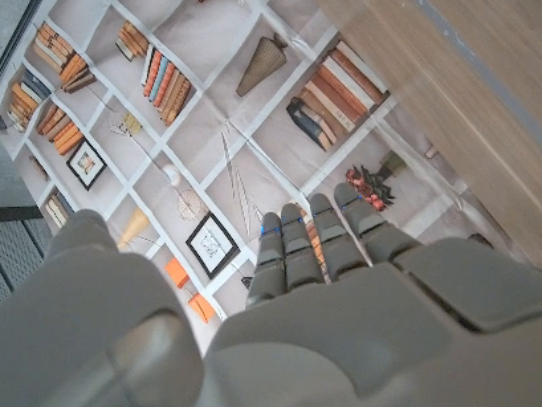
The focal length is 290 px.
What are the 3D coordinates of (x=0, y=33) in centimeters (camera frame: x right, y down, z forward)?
(-82.7, -47.4, 90.1)

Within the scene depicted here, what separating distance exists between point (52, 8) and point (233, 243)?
0.804m

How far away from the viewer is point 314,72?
1.947 feet

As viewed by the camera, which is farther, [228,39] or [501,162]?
[228,39]

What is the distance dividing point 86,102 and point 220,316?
2.030 feet

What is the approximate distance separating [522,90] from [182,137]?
60.4 cm

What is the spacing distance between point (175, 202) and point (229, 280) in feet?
0.701

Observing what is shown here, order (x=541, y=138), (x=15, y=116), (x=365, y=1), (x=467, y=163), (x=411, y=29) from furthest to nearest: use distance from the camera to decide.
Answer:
(x=15, y=116), (x=467, y=163), (x=365, y=1), (x=411, y=29), (x=541, y=138)

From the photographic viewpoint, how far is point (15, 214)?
1.457 m

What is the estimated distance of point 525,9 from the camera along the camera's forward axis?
0.209 m

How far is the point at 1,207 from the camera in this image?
4.639 feet

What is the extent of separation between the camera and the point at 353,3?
446 millimetres

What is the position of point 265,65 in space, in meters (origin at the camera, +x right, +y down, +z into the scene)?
(-0.012, -0.263, 0.625)

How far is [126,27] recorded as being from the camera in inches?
29.14

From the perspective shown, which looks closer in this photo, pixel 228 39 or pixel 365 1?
pixel 365 1

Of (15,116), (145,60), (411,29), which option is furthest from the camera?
(15,116)

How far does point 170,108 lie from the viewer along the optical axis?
0.699 metres

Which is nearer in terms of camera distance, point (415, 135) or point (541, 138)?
point (541, 138)

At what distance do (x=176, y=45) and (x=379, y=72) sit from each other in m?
0.455

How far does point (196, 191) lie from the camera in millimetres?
673

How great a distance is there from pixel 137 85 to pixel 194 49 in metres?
0.170

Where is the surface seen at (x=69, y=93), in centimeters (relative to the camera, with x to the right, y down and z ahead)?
(-54.5, -27.2, 79.5)

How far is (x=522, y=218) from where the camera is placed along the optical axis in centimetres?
41.4
